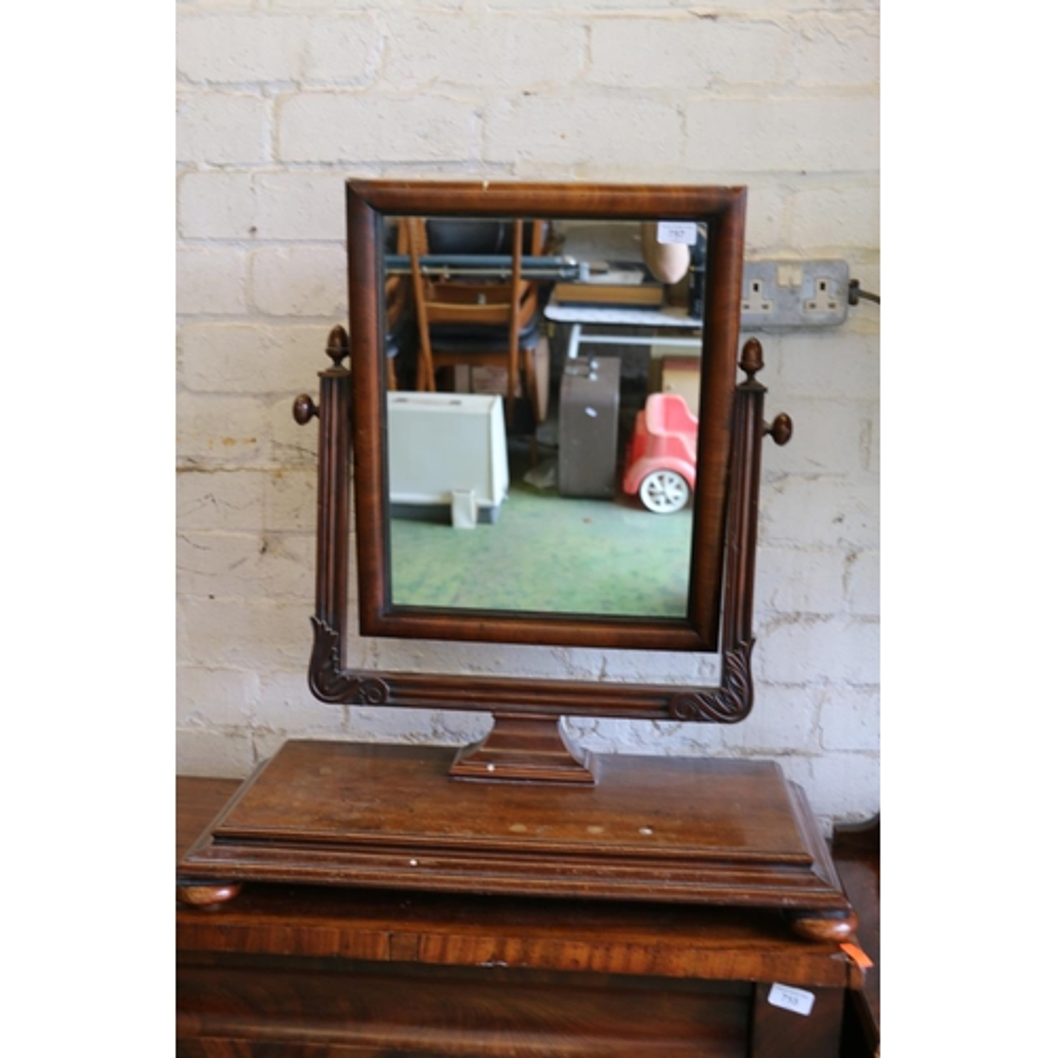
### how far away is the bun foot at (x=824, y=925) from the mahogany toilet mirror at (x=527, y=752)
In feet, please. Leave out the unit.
1.3

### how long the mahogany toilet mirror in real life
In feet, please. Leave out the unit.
2.6

